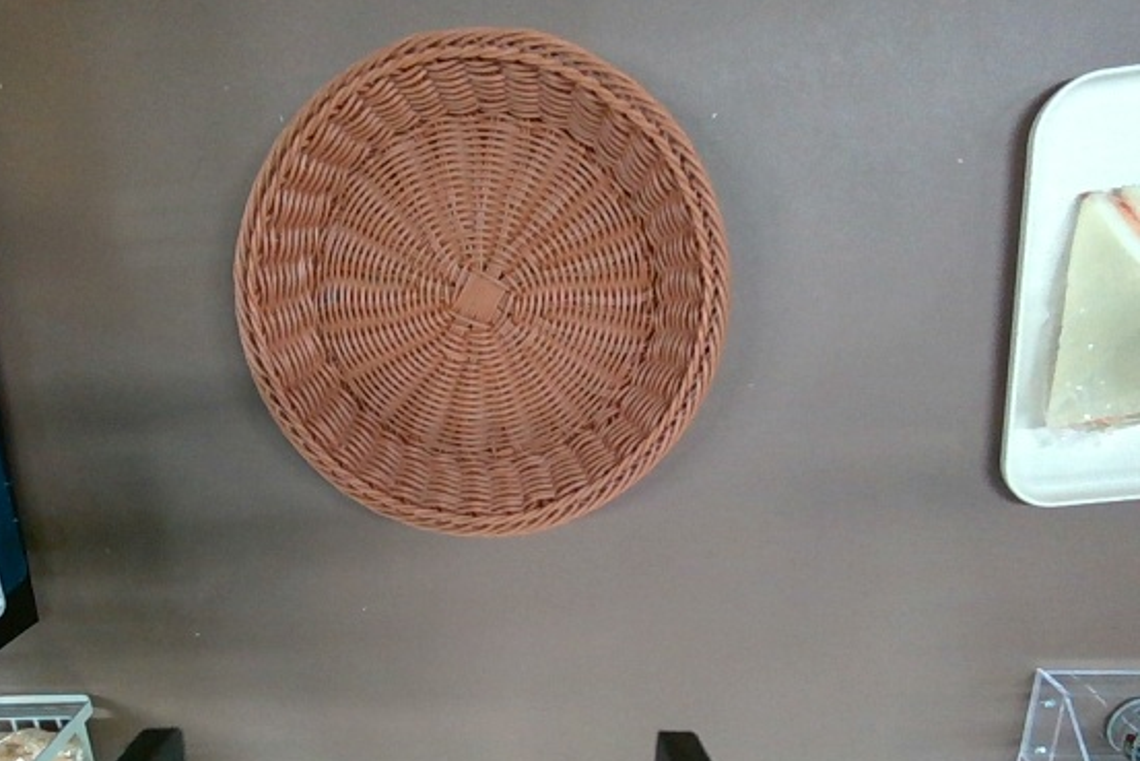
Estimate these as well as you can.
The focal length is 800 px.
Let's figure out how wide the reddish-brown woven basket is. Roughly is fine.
289mm

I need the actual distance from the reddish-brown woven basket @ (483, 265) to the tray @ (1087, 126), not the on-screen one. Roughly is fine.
363mm

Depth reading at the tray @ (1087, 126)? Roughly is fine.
466mm

